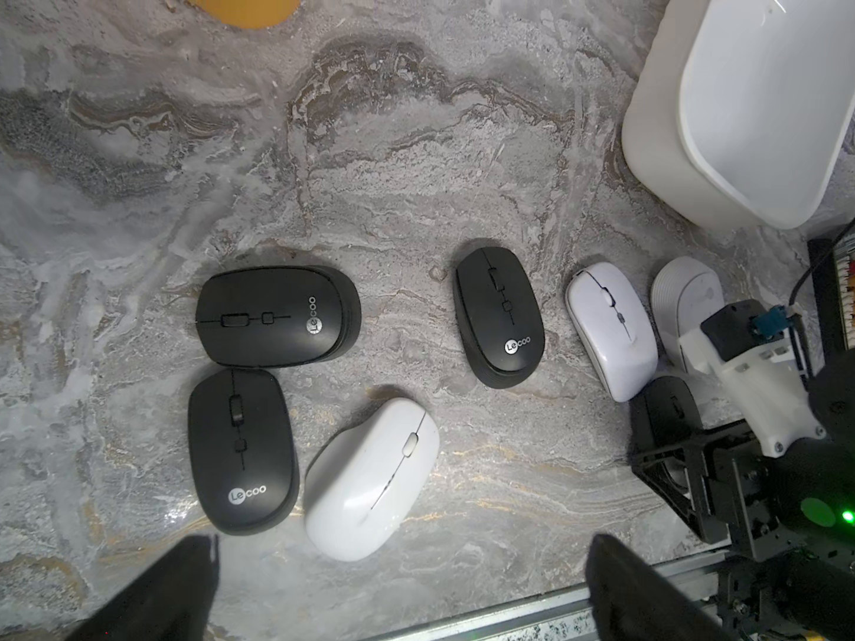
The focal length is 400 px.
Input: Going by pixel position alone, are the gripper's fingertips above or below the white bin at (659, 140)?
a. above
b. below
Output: b.
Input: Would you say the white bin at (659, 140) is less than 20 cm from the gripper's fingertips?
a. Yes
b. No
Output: b.
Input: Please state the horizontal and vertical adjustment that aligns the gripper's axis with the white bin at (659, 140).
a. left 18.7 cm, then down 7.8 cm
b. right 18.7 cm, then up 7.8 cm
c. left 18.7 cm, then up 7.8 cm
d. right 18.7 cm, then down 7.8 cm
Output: b.
